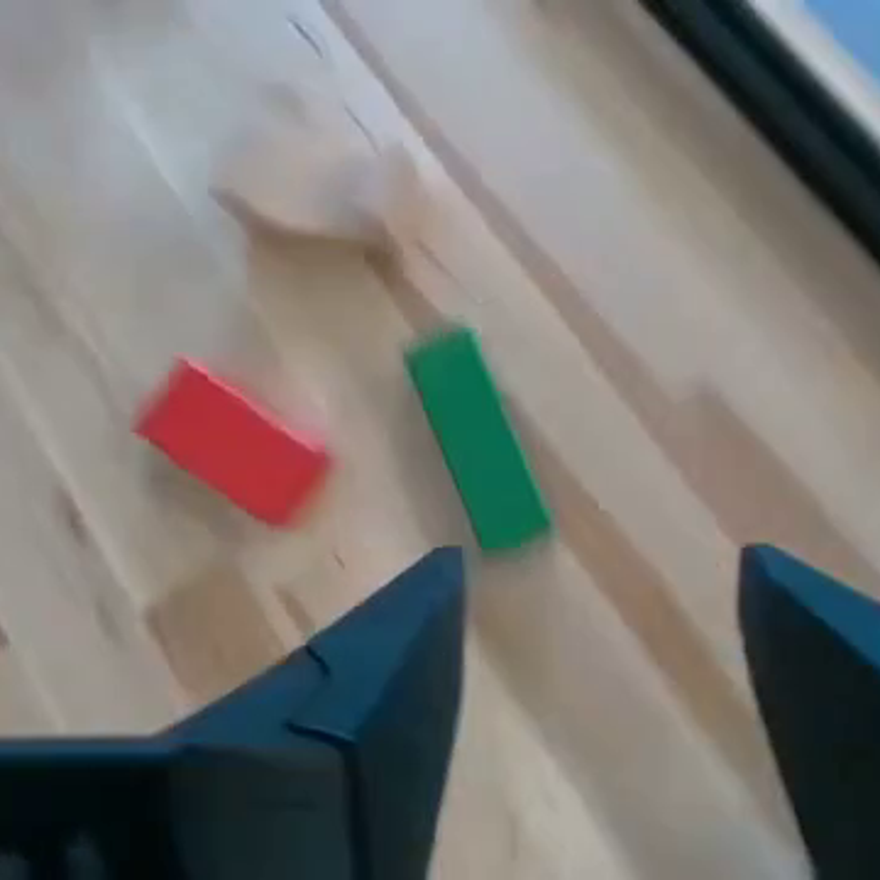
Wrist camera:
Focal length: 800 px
- From the wrist camera's view, if the gripper slides right, is it moving away from or toward the red block located at (218, 436)? Format: JSON
- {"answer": "away from"}
- Starting your eye at the green block located at (485, 460) in the image and moving it to the red block located at (218, 436), does your gaze move left or right? Format: JSON
- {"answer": "left"}
